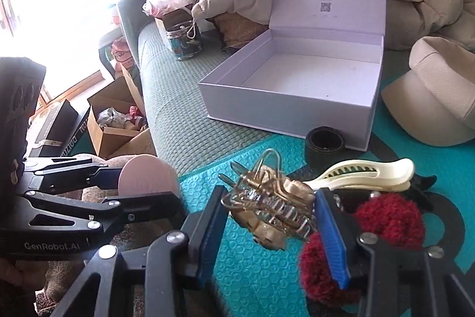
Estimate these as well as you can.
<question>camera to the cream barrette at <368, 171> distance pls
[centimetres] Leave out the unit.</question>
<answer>18.2</answer>
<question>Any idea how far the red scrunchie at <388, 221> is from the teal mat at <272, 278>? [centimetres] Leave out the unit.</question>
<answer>10.3</answer>
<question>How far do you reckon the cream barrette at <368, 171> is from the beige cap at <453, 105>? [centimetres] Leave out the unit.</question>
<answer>14.2</answer>
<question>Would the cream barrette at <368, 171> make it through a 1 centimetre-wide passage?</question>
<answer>No</answer>
